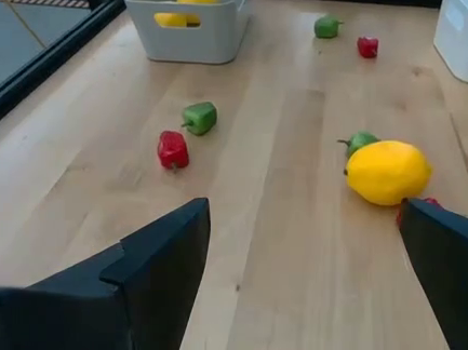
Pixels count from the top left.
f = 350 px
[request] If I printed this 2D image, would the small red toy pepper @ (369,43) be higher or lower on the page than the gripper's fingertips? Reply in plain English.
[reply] In the 2D image, the small red toy pepper @ (369,43) appears higher than the gripper's fingertips.
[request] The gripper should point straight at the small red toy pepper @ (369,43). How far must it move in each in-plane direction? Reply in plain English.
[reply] Getting the TCP in line with the small red toy pepper @ (369,43) takes 11.6 cm right and 4.2 cm up.
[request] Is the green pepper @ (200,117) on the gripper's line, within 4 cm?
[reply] no
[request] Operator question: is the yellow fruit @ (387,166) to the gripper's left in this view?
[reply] no
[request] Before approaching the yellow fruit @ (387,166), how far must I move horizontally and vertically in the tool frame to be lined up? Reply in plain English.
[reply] The in-plane displacement from the gripper axis to the yellow fruit @ (387,166) amounts to 7.9 cm right and 4.5 cm down.
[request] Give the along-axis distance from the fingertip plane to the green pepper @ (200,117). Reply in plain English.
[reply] The fingertips would draw even with the green pepper @ (200,117) after a forward move of 25.1 cm.
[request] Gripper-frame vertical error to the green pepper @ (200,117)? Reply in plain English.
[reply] The gripper's vertical error to the green pepper @ (200,117), expressed in its own frame, is 2.5 cm down.
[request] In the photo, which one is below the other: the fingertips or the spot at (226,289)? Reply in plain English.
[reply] In the photo, the spot at (226,289) is below the fingertips.
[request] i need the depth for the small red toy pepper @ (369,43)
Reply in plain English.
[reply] The small red toy pepper @ (369,43) is at a depth of 47.2 cm.
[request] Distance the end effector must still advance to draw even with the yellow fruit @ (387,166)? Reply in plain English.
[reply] Measured along the approach axis, the fingertips are short of the yellow fruit @ (387,166) by 16.4 cm.
